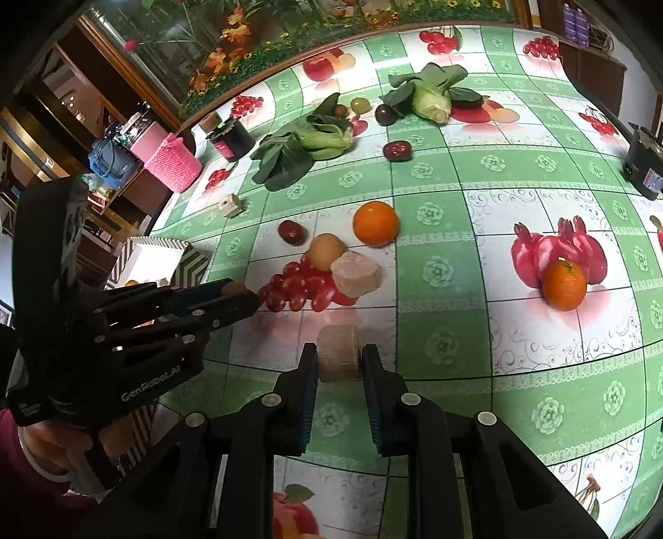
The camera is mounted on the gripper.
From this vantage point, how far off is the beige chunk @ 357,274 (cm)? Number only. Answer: 15.9
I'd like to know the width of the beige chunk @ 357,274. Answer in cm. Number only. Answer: 3.0
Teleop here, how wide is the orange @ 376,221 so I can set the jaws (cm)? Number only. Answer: 3.2
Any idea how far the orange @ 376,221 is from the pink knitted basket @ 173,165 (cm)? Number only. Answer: 40.2
